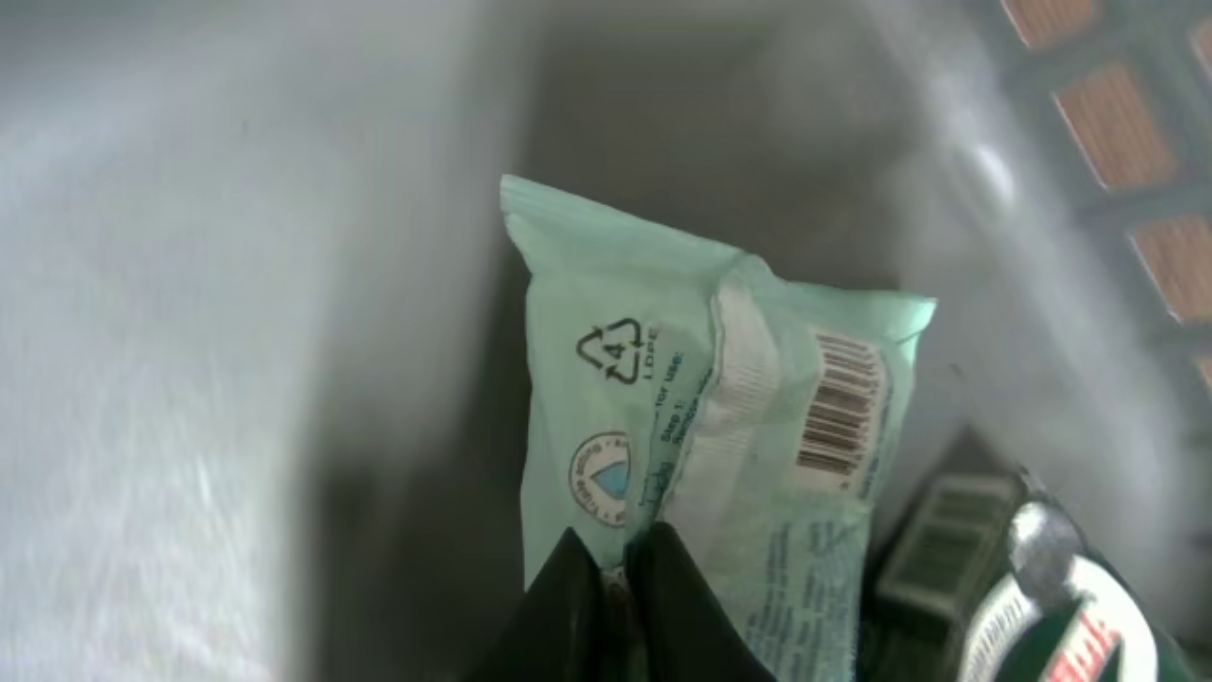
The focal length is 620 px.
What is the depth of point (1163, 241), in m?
0.125
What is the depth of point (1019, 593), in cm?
10.7
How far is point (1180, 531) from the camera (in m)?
0.143
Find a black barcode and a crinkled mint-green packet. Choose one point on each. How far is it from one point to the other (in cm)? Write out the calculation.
Black barcode: at (843, 410), depth ≈ 10.6 cm
Crinkled mint-green packet: at (722, 376), depth ≈ 9.9 cm
Gap across the image ≈ 2.3 cm
Depth gap = 10.6 − 9.9 = 0.7 cm
Distance = √(gap across the image² + depth gap²) = √(2.3² + 0.7²) = 2.4 cm
